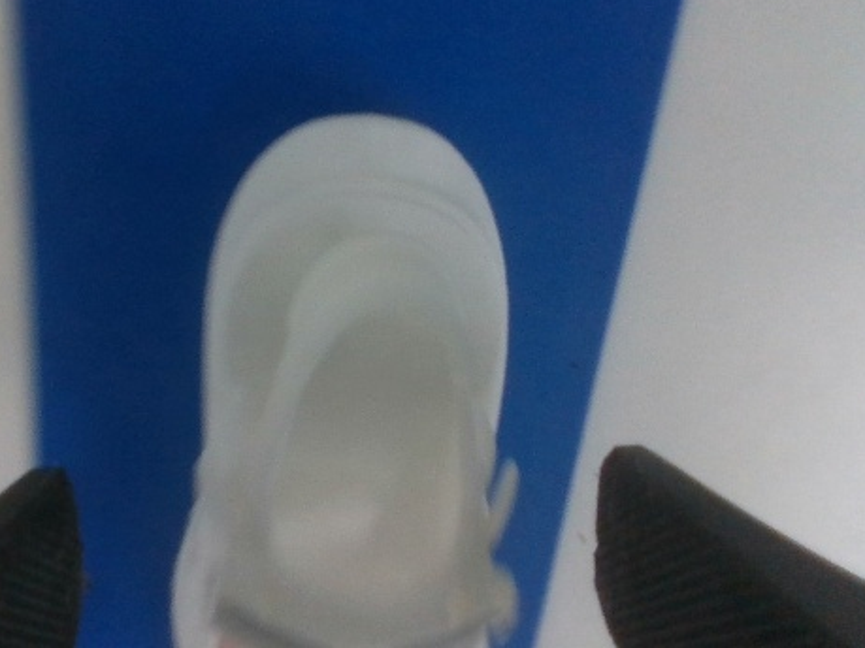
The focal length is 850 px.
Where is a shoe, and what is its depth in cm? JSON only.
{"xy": [353, 404], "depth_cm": 14.6}
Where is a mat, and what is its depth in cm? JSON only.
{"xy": [129, 194], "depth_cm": 13.8}
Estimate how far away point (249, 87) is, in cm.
13.4
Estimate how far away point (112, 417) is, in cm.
15.0
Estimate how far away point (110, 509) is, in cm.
15.5
